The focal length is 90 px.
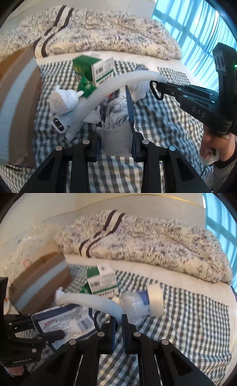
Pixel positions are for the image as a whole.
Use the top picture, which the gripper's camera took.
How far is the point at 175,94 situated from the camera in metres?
0.120

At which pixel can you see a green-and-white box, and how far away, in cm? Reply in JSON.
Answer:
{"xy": [95, 70], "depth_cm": 19.3}

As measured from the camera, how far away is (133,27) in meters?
0.482

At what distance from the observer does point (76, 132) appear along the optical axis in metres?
0.163

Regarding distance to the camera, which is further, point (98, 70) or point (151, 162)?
point (98, 70)

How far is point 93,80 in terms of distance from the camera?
21.4cm

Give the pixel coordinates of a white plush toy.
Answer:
(63, 101)

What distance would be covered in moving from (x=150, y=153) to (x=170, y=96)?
0.277 metres

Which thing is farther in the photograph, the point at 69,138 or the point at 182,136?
the point at 182,136

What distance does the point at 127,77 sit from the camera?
0.120 meters

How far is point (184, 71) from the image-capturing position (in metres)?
0.445

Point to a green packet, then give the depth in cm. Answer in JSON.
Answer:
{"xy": [86, 87], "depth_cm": 18.3}

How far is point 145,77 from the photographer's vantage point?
0.408ft

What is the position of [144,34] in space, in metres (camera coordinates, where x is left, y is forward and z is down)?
(-0.196, 0.464, -0.447)

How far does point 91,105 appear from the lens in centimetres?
11.9

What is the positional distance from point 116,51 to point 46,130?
0.458 meters

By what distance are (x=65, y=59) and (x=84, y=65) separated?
0.231 metres

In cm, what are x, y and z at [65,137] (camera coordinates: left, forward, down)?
(10.7, 16.4, 7.6)

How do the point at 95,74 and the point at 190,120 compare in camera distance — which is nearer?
the point at 95,74

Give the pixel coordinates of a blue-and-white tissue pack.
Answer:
(117,114)
